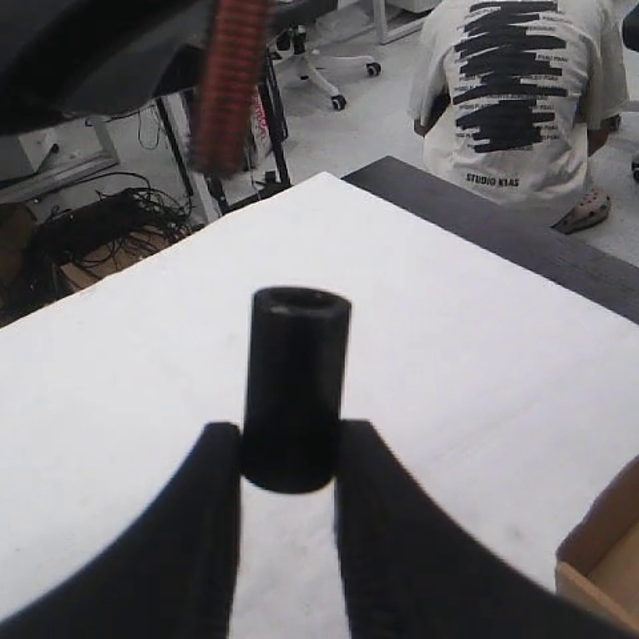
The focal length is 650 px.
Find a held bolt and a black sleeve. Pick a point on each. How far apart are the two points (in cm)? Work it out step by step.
Held bolt: at (229, 80), depth: about 11.1 cm
Black sleeve: at (297, 388), depth: about 11.3 cm
Gap in the image plane: about 5.4 cm
Depth gap = 11.3 - 11.1 = 0.2 cm
Straight-line distance = sqrt(gap in the image plane^2 + depth gap^2) = sqrt(5.4^2 + 0.2^2) = 5.4 cm
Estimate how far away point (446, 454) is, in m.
0.428
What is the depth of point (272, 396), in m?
0.114
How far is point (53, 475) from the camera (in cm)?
48.5
